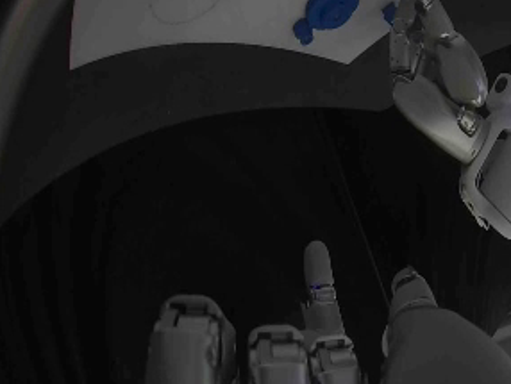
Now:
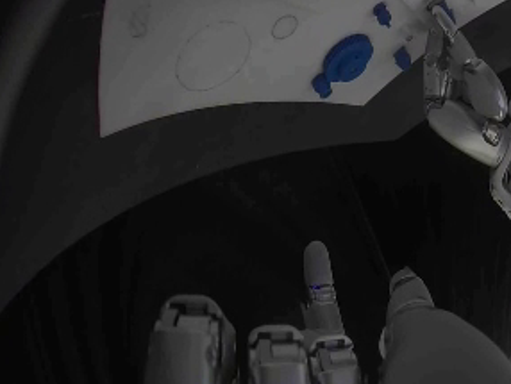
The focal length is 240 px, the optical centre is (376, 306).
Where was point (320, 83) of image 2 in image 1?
[302, 28]
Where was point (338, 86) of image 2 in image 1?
[320, 34]
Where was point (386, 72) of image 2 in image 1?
[374, 28]
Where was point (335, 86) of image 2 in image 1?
[317, 33]
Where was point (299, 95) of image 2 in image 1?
[279, 40]
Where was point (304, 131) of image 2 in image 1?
[285, 84]
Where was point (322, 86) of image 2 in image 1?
[303, 32]
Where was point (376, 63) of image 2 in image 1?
[362, 15]
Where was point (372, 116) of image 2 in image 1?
[356, 78]
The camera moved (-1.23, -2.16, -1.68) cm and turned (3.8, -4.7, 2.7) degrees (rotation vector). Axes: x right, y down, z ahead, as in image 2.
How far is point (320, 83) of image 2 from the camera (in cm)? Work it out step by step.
Match in image 1: (302, 28)
Lens distortion: too large to triangulate
Depth ~ 22.9 cm
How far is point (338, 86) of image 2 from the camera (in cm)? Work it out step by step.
Match in image 1: (320, 34)
Lens distortion: too large to triangulate
Depth ~ 27.4 cm
